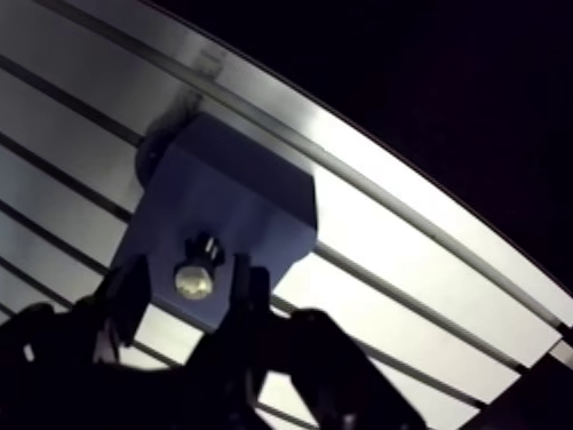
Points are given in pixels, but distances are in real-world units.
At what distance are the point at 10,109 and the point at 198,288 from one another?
0.620 ft

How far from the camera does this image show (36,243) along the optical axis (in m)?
0.283

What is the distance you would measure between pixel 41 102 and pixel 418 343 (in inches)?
12.15

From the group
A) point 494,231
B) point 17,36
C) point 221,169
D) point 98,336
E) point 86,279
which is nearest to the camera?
point 98,336

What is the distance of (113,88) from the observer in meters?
0.236

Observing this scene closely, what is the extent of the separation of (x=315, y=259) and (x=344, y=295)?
0.035 m

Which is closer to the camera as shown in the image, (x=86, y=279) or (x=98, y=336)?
(x=98, y=336)

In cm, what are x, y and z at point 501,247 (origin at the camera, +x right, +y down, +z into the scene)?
(14.5, 2.1, 26.9)

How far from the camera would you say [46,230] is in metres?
0.285

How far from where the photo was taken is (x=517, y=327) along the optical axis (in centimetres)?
29.6

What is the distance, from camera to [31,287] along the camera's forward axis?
0.300m

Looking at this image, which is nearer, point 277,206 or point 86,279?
point 277,206

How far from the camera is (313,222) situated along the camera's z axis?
19.8 cm

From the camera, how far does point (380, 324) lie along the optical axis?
0.297 m

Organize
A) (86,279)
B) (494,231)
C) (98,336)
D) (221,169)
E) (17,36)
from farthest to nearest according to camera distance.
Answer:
(86,279)
(494,231)
(17,36)
(221,169)
(98,336)

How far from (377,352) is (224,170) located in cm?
20.2

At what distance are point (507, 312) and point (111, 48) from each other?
321 mm

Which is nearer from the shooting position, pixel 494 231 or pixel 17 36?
pixel 17 36

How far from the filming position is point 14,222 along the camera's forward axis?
0.909 ft

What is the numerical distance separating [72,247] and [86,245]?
1.8 centimetres

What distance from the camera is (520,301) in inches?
11.54

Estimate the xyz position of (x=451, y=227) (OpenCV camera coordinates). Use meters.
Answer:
(0.104, 0.007, 0.264)

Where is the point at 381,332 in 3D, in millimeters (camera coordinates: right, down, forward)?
(68, 83, 300)
